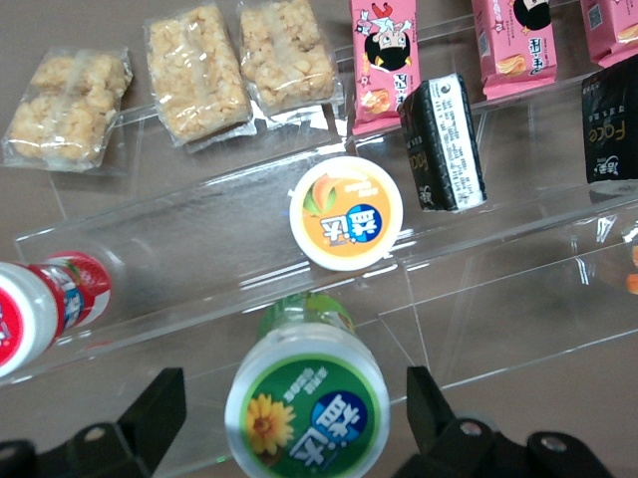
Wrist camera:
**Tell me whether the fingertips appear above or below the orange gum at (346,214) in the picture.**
below

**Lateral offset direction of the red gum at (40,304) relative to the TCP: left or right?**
left

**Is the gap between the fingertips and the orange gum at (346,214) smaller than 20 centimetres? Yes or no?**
yes

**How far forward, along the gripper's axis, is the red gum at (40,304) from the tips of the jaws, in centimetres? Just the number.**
3.0

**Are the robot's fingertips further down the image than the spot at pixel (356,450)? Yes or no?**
no

